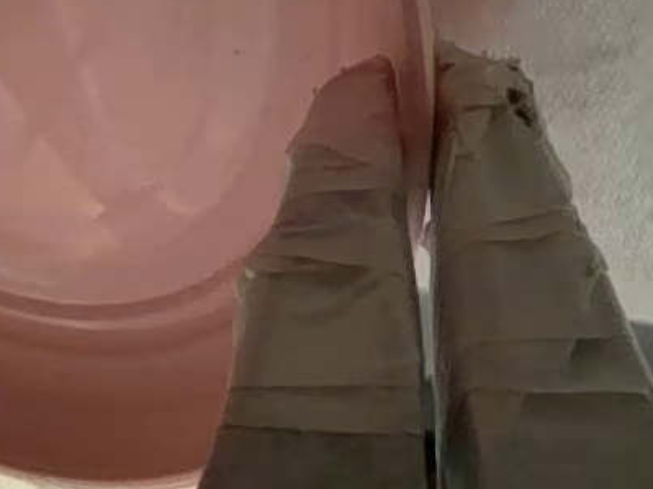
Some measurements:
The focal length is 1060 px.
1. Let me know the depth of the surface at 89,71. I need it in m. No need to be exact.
Approximately 0.19 m.
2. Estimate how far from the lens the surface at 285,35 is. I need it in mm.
Approximately 157 mm.
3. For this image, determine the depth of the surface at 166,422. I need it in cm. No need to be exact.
Approximately 20 cm.
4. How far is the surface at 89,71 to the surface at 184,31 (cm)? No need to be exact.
Approximately 3 cm.
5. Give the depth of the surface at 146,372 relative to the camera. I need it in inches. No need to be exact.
Approximately 8 in.
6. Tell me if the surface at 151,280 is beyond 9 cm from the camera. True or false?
True.
